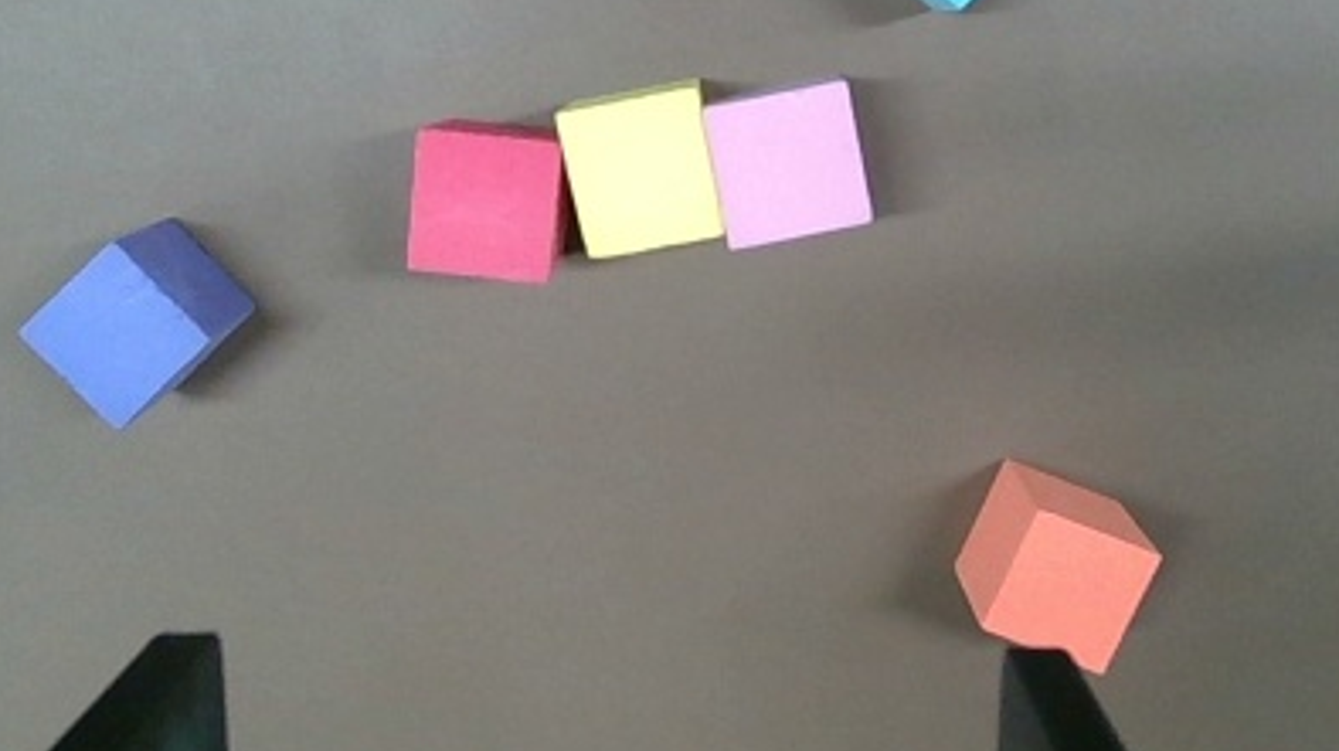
If your eyes travel down the frame, which of the pink block at (779,147) or the orange block at (1062,565) is the final one they meet? Answer: the orange block
Measuring in pixels up from the bottom edge of the photo, is the orange block at (1062,565) at a lesser height than the pink block at (779,147)? Answer: yes
Which side of the orange block at (1062,565), left or right as the camera sees it, would you poke so that it slides farther from the pink block at (779,147)? Answer: left
If someone who confuses left with right were asked to point at the object on the left here, which would they point at, the orange block at (1062,565) or the pink block at (779,147)? Answer: the orange block
